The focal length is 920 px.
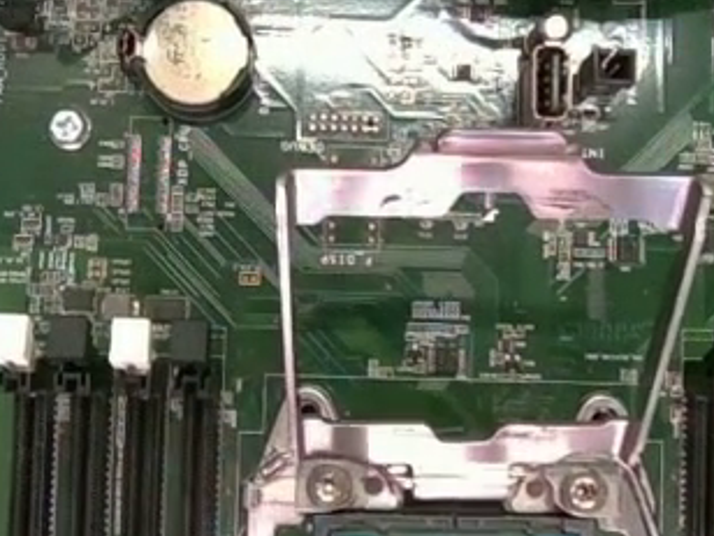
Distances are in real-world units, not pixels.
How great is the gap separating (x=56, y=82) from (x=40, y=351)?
0.052 meters

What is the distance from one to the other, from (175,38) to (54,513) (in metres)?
0.090

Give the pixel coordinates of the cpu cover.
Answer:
(492, 193)

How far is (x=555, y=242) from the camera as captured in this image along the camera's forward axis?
175 millimetres

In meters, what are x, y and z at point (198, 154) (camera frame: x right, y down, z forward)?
(-0.030, -0.021, 0.176)

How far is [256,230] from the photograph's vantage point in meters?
0.175

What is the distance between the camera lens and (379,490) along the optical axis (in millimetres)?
165

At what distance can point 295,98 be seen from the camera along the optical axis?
0.177 meters

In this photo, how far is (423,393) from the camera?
172mm

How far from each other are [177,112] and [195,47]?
0.041ft

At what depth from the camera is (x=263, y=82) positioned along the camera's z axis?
177 millimetres

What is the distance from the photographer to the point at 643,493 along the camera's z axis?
6.55 inches

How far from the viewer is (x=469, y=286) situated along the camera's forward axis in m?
0.174

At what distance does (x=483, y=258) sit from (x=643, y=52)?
0.169 feet

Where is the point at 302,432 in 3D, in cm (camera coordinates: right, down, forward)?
(-1.0, 2.9, 16.4)
